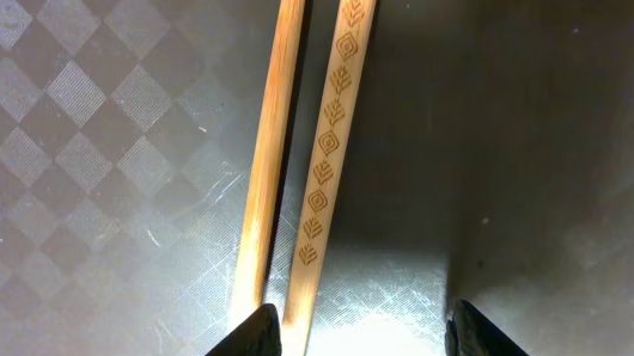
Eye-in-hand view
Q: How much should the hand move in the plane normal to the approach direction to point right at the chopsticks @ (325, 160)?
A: left 0.8 centimetres / up 3.8 centimetres
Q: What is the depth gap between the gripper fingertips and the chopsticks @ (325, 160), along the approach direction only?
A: ~2.1 centimetres
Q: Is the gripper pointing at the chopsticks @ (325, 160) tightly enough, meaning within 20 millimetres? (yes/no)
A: no
